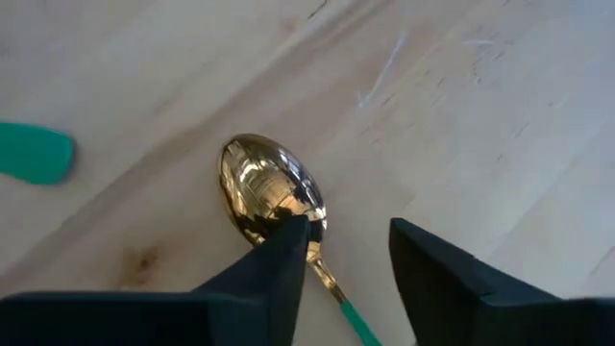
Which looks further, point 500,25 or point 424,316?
point 500,25

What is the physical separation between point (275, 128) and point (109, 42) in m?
0.070

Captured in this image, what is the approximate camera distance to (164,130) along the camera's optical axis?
11.8 centimetres

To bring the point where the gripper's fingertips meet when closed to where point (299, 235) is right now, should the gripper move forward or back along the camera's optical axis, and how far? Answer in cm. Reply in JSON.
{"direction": "back", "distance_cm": 2.0}

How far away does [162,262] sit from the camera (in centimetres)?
11.6

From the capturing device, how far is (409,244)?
8.0 cm

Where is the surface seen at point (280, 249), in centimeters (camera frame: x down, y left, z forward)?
(1.8, 0.7, 7.6)

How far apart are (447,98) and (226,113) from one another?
0.096 metres

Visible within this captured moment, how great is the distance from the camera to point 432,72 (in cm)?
13.8

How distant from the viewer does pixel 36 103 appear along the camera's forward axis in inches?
4.38

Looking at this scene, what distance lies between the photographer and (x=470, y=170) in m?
0.138

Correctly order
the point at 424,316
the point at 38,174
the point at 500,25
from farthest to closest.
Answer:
the point at 500,25 > the point at 38,174 > the point at 424,316

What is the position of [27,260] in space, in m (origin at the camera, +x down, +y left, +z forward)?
(0.030, 0.099, 0.108)

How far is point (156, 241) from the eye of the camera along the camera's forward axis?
0.379ft

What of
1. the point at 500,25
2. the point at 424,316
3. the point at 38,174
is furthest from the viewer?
the point at 500,25

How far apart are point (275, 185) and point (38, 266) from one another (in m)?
0.089

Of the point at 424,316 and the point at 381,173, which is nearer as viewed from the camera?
the point at 424,316

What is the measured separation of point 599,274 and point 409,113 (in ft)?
0.392

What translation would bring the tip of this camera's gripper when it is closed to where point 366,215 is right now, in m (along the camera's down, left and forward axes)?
(-0.003, -0.013, 0.020)

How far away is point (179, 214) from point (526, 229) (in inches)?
5.93

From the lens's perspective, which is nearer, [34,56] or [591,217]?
[34,56]

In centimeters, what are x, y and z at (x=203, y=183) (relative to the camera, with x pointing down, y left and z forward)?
(0.3, 4.1, 11.9)

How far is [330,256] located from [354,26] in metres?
0.098

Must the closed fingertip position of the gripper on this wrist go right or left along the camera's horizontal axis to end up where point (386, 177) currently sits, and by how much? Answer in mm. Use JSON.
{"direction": "right", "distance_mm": 22}

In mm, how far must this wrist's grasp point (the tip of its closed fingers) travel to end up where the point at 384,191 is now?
33

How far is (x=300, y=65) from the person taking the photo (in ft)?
0.421

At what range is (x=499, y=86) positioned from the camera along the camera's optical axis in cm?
14.3
